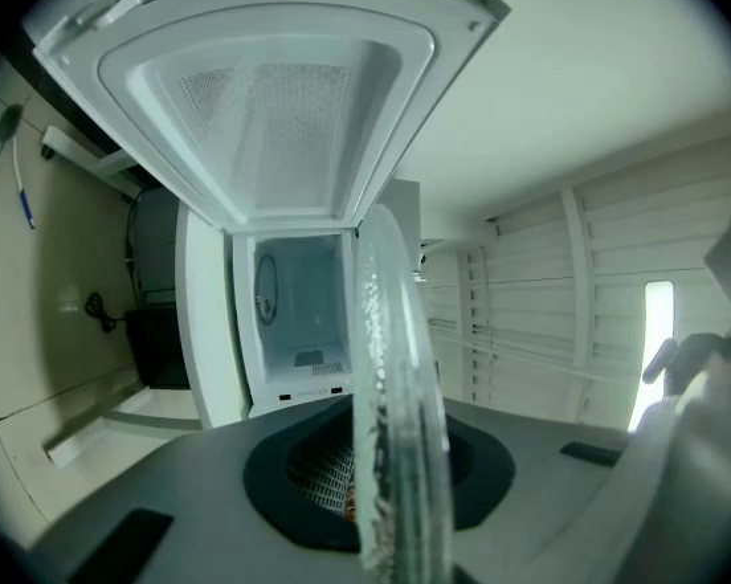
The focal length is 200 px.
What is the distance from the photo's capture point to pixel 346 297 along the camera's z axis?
1.262 feet

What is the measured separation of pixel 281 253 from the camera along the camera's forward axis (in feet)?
1.825

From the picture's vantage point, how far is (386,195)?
3.210 feet

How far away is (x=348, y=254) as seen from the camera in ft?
1.235

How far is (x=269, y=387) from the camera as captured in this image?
1.132ft

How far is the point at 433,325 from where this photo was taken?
11.004 ft

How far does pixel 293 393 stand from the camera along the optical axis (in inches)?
14.02

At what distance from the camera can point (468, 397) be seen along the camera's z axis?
264.4cm
